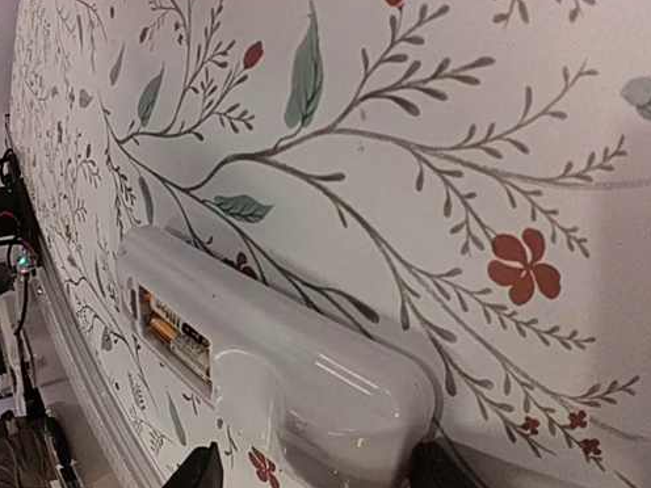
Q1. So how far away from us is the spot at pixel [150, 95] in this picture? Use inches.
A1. The camera is 6.6 in from the spot at pixel [150, 95].

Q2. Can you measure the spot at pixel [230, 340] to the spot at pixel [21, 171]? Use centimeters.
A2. Approximately 51.0 cm.

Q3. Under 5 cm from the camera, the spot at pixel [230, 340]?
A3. no

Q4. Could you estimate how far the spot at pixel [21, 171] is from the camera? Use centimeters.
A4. Around 46.2 cm.

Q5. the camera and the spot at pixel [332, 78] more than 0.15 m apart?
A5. no

